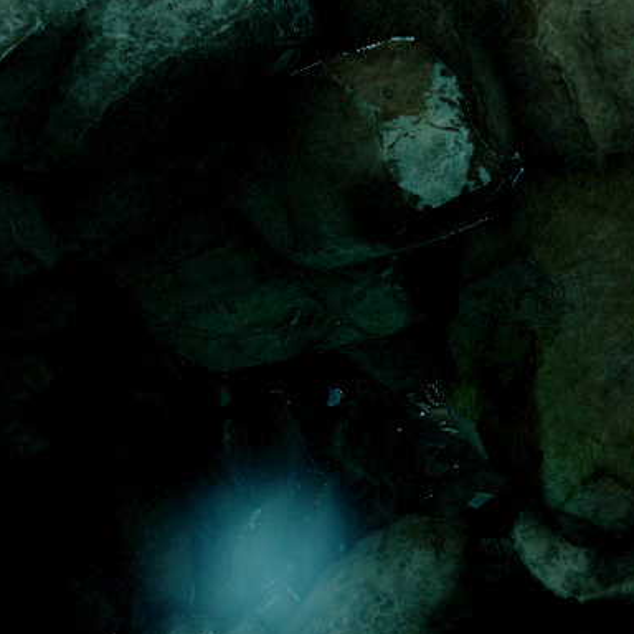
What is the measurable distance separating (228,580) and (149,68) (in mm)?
18316

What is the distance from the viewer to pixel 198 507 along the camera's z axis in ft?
67.8

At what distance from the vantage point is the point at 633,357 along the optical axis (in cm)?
797

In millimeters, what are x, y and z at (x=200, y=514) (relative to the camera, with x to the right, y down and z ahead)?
(-4620, 7859, 20767)

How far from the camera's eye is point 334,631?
39.1 ft

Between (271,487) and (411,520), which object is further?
(271,487)

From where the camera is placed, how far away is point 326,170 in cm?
865

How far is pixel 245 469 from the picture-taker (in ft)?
70.5

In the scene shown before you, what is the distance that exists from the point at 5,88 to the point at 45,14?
101 centimetres

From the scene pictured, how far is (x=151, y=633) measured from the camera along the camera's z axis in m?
18.2

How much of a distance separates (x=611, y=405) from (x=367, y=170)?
517cm

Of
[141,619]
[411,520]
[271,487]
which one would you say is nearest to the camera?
[411,520]

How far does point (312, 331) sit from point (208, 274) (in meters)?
2.72

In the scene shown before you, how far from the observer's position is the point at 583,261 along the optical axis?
8.21m

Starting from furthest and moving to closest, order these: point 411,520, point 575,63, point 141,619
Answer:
point 141,619 > point 411,520 > point 575,63

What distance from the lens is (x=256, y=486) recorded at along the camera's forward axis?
71.0 ft

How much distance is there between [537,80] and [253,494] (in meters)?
18.3

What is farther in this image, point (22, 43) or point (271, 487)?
point (271, 487)

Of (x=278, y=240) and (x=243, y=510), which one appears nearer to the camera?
(x=278, y=240)

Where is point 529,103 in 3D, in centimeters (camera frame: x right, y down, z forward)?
(335, -336, 843)

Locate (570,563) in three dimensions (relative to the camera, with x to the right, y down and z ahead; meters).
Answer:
(4.22, 4.13, 8.75)

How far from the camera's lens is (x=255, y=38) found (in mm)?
7257

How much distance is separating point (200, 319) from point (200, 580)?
13.5 metres
